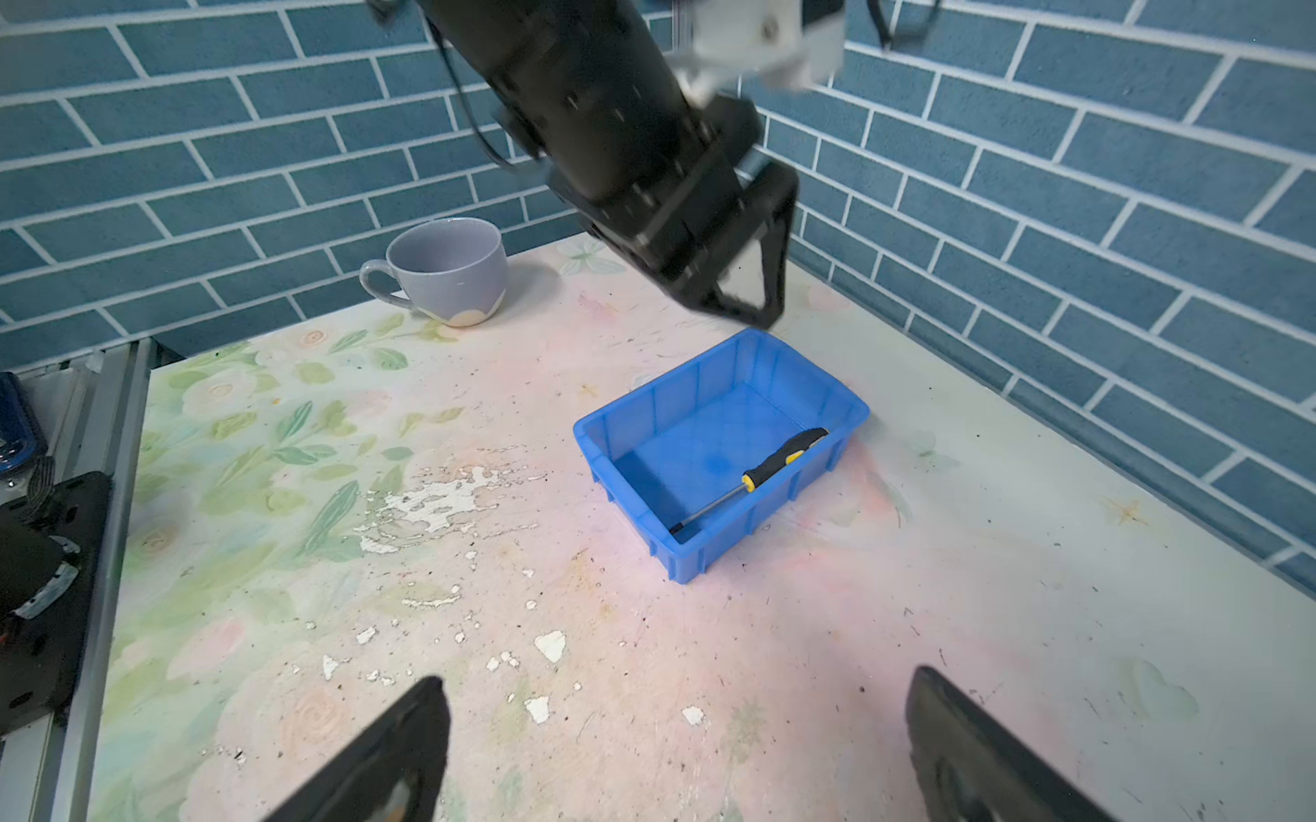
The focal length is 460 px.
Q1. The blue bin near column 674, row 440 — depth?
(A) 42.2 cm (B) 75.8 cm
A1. (A) 42.2 cm

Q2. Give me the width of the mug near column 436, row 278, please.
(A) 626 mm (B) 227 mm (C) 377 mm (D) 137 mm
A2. (D) 137 mm

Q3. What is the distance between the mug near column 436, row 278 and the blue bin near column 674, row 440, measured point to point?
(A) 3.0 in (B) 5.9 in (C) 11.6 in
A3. (C) 11.6 in

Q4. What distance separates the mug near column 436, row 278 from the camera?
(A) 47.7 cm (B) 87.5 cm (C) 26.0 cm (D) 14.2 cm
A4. (A) 47.7 cm

